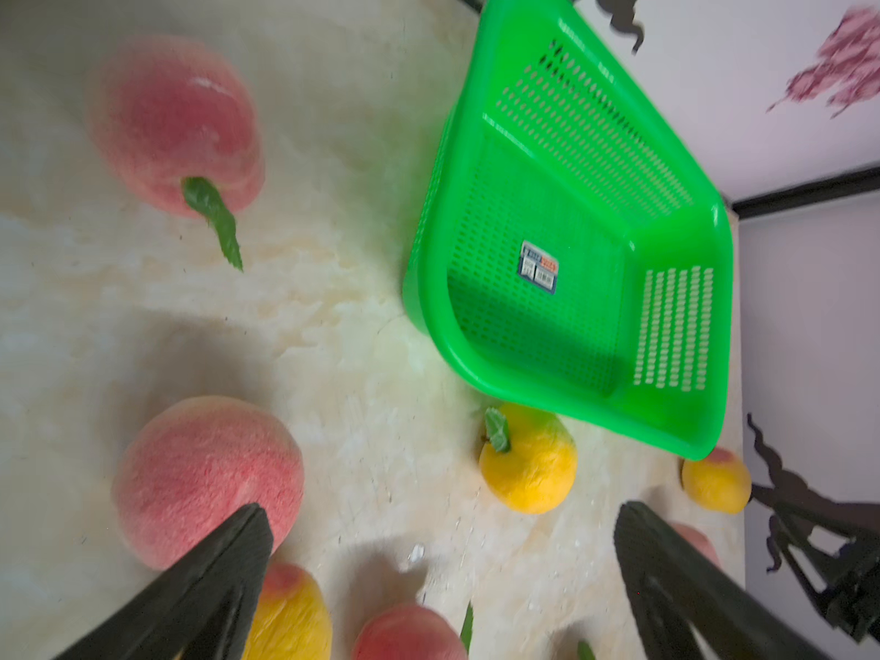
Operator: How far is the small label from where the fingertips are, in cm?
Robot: It's 29.9 centimetres.
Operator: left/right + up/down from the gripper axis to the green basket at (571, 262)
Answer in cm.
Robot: Move the gripper 14.3 centimetres right and 3.8 centimetres down.
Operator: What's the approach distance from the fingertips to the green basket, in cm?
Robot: About 31.1 centimetres.
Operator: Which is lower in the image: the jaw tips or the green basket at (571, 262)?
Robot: The jaw tips are lower in the image.
